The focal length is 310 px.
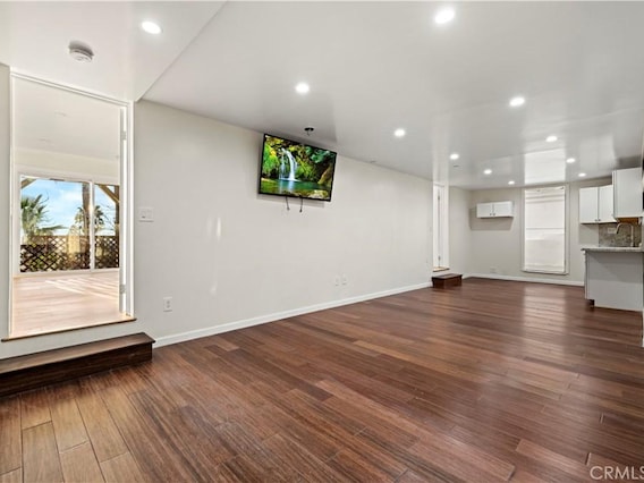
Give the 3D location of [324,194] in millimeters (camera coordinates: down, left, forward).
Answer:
(-706, -31, 4666)

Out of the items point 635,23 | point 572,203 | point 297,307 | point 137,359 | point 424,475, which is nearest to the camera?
point 424,475

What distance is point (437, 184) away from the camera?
8.00m

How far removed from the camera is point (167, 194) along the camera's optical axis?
3.24 metres

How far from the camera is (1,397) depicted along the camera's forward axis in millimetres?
2115

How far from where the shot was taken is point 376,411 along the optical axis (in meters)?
2.04

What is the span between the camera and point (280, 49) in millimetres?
2234

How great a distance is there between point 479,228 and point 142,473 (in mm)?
9545

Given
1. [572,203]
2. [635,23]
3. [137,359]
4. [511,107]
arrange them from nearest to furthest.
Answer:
[635,23], [137,359], [511,107], [572,203]

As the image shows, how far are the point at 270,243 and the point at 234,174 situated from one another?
3.33 ft

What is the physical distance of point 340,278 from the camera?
205 inches

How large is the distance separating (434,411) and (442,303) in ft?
12.1

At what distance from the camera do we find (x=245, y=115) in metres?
3.44

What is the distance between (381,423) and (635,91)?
3.68m

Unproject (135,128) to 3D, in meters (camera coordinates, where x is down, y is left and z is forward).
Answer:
(-1.13, 1.87, 3.02)

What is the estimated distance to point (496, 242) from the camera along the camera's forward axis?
351 inches

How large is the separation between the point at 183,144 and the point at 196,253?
1209mm

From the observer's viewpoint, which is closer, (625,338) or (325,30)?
(325,30)

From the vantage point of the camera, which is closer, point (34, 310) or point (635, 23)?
point (635, 23)

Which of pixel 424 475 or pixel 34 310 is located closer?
pixel 424 475

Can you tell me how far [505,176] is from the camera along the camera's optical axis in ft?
23.0

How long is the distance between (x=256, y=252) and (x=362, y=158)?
8.51 feet

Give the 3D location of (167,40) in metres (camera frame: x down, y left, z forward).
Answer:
(-1.34, 1.03, 2.02)
